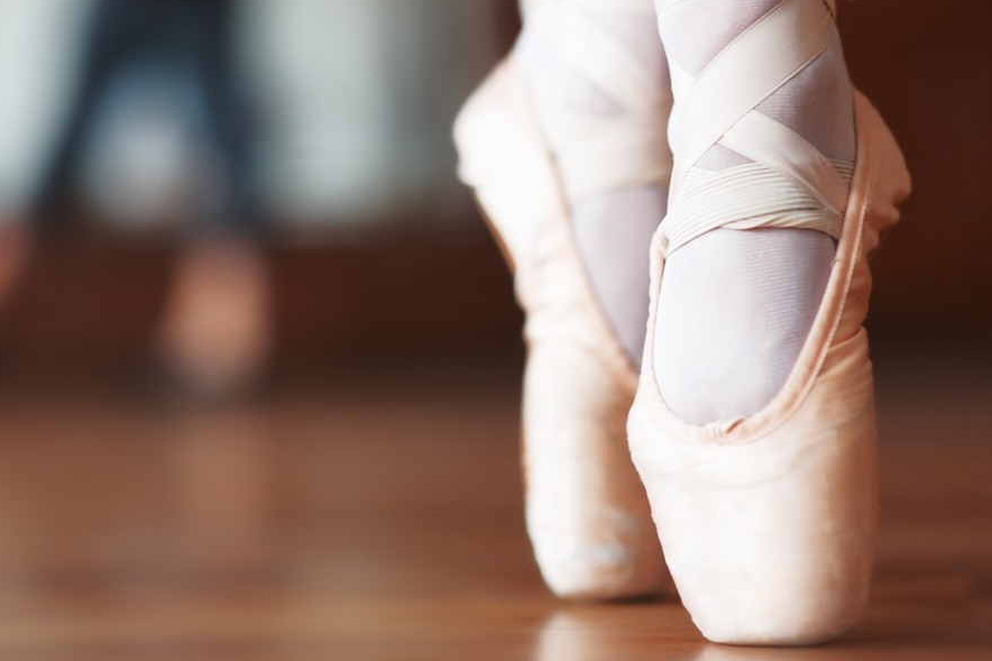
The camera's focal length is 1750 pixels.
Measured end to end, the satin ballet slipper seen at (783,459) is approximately 21.0 centimetres.
